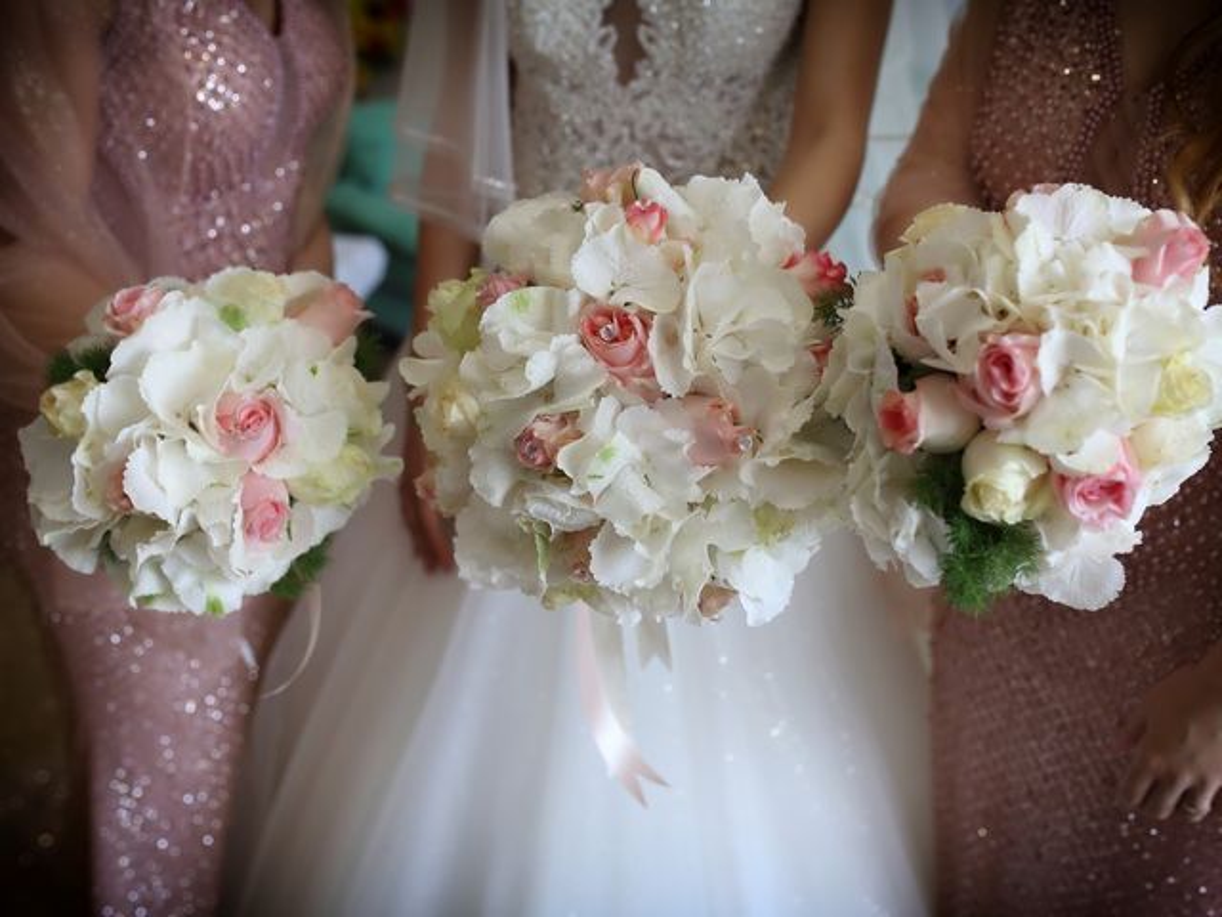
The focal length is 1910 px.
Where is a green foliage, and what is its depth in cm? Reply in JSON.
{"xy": [972, 541], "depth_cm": 102.1}
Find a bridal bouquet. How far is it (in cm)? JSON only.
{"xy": [632, 400], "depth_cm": 106.0}
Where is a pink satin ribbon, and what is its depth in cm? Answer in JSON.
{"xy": [608, 711], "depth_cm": 128.5}
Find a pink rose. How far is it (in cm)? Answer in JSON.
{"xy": [927, 417], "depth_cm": 99.2}
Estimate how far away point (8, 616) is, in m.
1.594
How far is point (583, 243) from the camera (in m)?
1.065
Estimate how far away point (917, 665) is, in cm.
150.9
